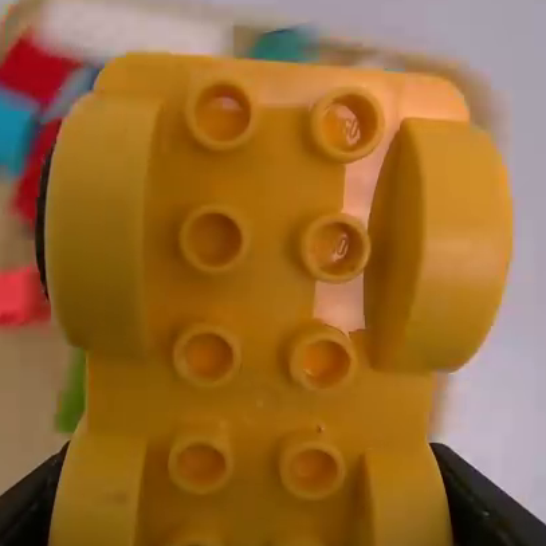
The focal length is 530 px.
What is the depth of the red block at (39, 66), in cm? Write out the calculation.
Actual size ≈ 2.4 cm
Edges: (25, 94), (47, 51)
Size in pixels = √((47 - 25)² + (94 - 51)²) = 48 px
Depth = focal length × actual size / size in pixels = 530 × 2.4 / 48 = 26.5 cm
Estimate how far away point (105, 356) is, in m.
0.07
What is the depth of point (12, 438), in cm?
26.3
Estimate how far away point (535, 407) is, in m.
0.26
